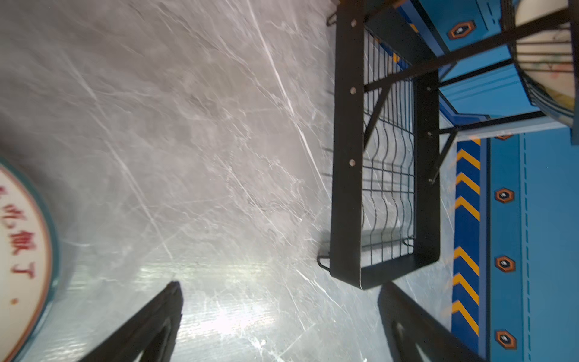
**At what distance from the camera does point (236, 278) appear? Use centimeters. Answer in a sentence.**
Point (236, 278) is at a depth of 23.8 centimeters.

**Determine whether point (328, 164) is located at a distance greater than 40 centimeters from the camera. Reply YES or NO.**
NO

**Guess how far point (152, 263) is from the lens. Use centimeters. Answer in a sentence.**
The camera sees point (152, 263) at a depth of 19.3 centimeters.

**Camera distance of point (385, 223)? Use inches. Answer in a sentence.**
The estimated depth of point (385, 223) from the camera is 16.7 inches.

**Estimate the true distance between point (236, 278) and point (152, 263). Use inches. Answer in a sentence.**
Going straight from point (236, 278) to point (152, 263) covers 3.5 inches.

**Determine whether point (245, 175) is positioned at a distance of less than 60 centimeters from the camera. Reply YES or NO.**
YES

